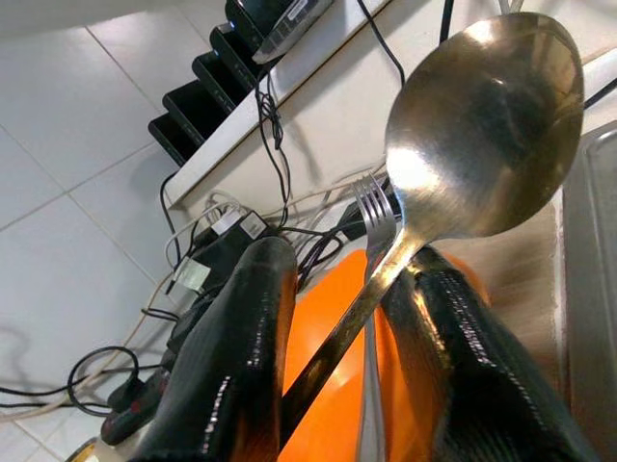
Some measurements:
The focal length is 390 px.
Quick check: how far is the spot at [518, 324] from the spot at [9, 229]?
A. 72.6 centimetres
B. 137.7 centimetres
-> A.
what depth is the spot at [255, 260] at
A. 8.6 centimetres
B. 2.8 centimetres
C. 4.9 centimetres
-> A.
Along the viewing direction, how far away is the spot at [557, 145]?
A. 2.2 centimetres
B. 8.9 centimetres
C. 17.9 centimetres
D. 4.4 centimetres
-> B.
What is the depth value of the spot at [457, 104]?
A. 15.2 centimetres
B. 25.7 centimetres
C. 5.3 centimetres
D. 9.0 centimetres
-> D.
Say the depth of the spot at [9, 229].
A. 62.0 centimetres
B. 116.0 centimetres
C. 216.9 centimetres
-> A.
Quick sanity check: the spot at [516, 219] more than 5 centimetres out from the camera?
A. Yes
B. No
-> A.
